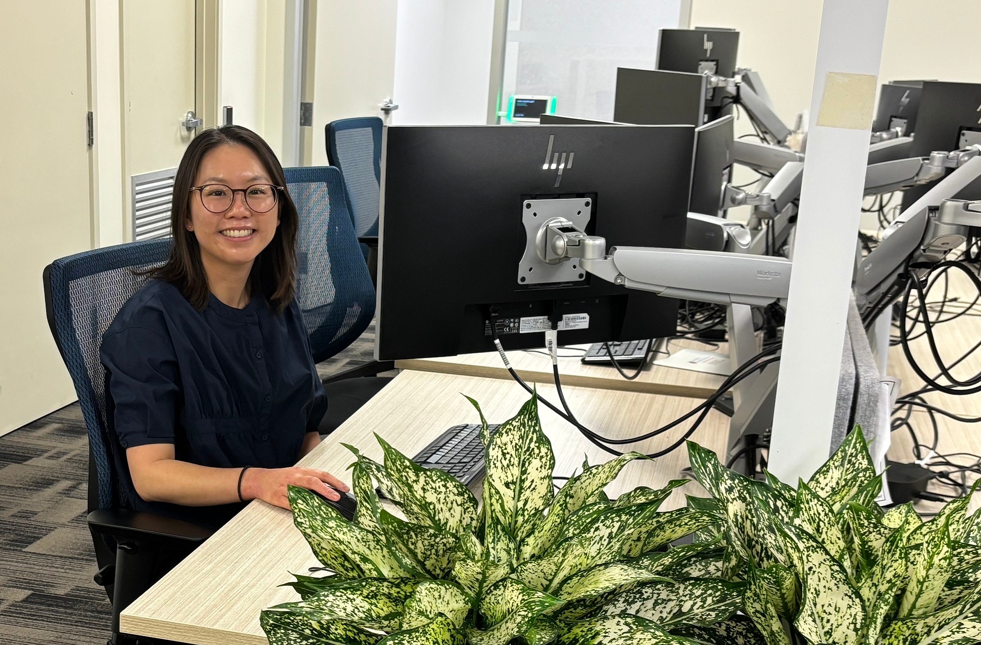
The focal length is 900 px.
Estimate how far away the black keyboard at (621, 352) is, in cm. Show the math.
Opposite edges: (584, 355), (649, 350)
Physical size ≈ 15.2 cm
Size in the image = √((649 − 584)² + (355 − 350)²) = 65 px
Distance from the camera = focal length × physical size ÷ size in the image = 900 × 15.2 ÷ 65 = 210.5 cm
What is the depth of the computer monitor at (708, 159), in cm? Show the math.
Opposite edges: (722, 116), (714, 216)
Physical size ≈ 24.5 cm
Size in the image = √((722 − 714)² + (216 − 116)²) = 100 px
Distance from the camera = focal length × physical size ÷ size in the image = 900 × 24.5 ÷ 100 = 220.5 cm
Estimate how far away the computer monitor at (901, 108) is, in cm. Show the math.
Opposite edges: (913, 80), (903, 135)
Physical size ≈ 22.7 cm
Size in the image = √((913 − 903)² + (135 − 80)²) = 56 px
Distance from the camera = focal length × physical size ÷ size in the image = 900 × 22.7 ÷ 56 = 364.8 cm
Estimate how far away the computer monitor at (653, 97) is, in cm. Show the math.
Opposite edges: (615, 95), (705, 101)
Physical size ≈ 26.5 cm
Size in the image = √((705 − 615)² + (101 − 95)²) = 90 px
Distance from the camera = focal length × physical size ÷ size in the image = 900 × 26.5 ÷ 90 = 265.0 cm
